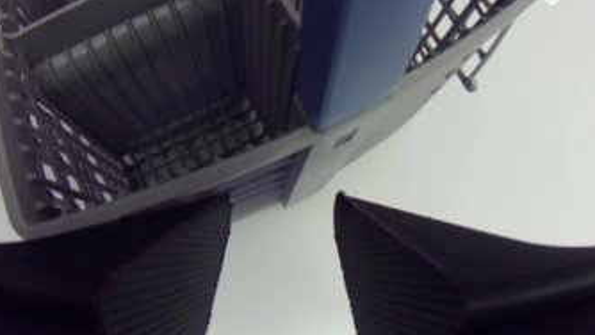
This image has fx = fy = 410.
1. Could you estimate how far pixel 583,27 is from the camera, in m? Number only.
0.238
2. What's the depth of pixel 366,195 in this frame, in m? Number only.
0.197
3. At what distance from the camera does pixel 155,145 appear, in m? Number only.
0.195
